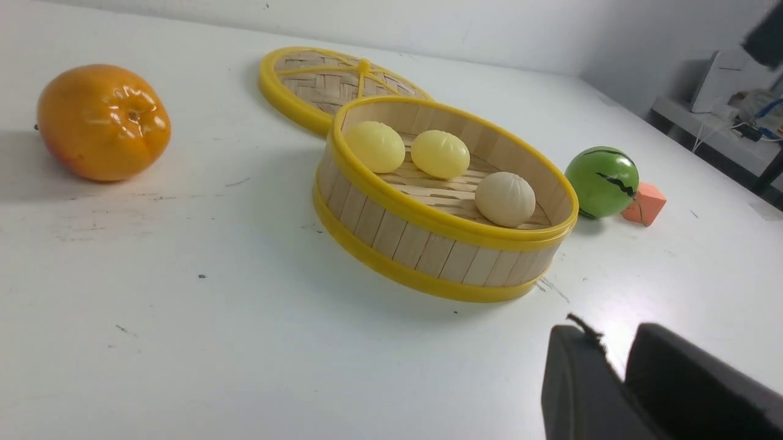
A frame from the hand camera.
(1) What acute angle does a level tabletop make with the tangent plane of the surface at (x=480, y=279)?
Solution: roughly 89 degrees
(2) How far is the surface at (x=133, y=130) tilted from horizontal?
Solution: roughly 53 degrees
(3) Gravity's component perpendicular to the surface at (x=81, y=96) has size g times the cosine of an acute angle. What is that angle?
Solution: roughly 42 degrees
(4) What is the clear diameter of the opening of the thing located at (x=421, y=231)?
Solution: roughly 203 mm
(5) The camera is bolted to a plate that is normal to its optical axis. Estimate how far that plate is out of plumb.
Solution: roughly 31 degrees
